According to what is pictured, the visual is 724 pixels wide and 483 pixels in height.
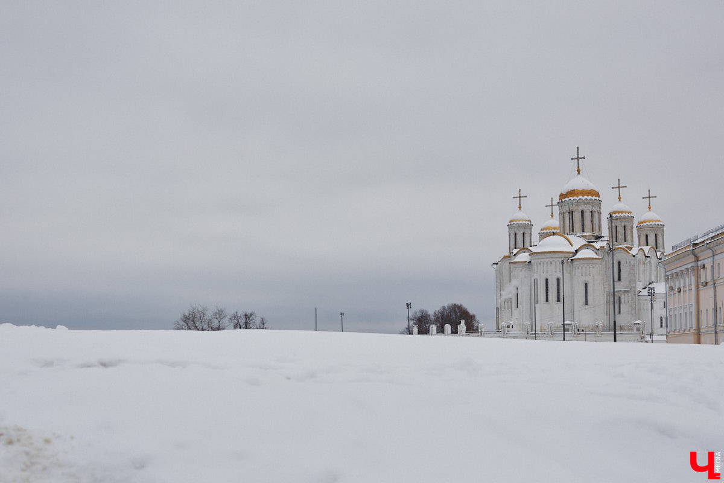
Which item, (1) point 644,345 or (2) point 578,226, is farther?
(2) point 578,226

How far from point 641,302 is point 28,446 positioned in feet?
252

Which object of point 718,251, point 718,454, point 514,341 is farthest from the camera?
point 718,251

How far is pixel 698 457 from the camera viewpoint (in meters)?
5.59

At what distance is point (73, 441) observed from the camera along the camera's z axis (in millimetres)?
4938

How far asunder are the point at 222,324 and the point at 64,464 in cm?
6515

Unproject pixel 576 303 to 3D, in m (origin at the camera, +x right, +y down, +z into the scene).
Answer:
(22.99, 6.63, 71.56)

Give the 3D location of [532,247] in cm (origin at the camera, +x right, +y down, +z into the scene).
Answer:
(2004, 74, 7850)

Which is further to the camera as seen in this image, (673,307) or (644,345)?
(673,307)

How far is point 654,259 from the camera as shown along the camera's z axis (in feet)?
254

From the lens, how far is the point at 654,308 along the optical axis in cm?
7250

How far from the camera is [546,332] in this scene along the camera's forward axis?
6900 cm

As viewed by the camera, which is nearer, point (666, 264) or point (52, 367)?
point (52, 367)

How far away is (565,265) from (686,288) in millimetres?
25798

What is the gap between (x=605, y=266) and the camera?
75.1 metres

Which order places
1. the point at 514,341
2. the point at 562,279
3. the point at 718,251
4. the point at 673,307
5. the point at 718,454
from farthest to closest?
the point at 562,279, the point at 673,307, the point at 718,251, the point at 514,341, the point at 718,454

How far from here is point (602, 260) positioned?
74.1 metres

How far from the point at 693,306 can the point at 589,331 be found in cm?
2377

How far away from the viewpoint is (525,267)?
77000mm

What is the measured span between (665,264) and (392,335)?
47.9m

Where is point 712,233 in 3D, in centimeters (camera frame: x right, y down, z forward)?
(2223, -52, 4238)

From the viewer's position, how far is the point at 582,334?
66.3 metres

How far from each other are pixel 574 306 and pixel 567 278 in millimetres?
3126
